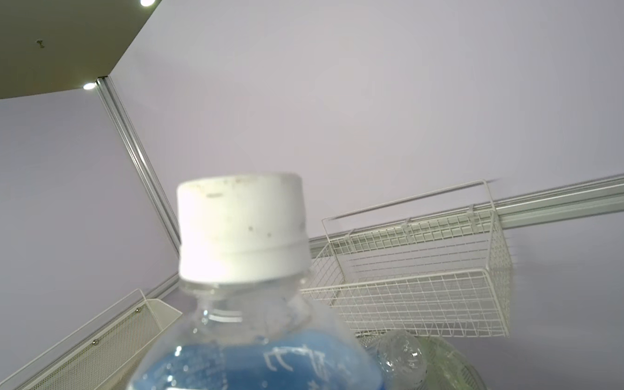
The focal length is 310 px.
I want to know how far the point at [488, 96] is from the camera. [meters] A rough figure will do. It's 0.45 meters away.
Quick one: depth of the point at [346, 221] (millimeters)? It's about 592 millimeters away.
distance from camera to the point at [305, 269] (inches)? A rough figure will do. About 3 inches.
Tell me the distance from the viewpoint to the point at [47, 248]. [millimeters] Somewhere near 600 millimeters.
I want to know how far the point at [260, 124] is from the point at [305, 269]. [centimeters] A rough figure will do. Best guess: 55 centimeters.
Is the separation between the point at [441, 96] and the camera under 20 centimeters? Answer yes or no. no
